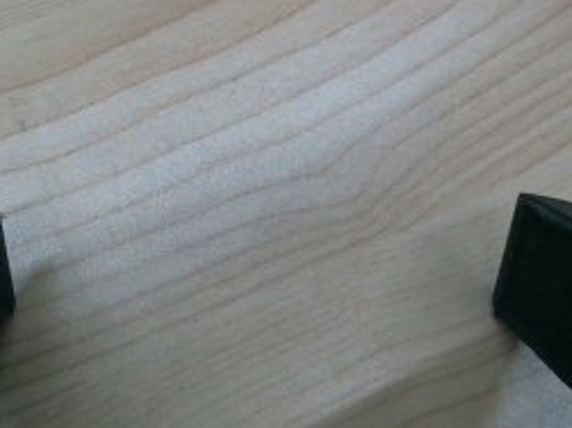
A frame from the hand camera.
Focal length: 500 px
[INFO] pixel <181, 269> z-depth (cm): 9.4
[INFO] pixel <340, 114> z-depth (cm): 11.4
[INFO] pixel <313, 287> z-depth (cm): 9.7
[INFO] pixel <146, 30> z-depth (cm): 11.5
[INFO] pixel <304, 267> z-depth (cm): 9.8
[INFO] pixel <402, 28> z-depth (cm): 12.6
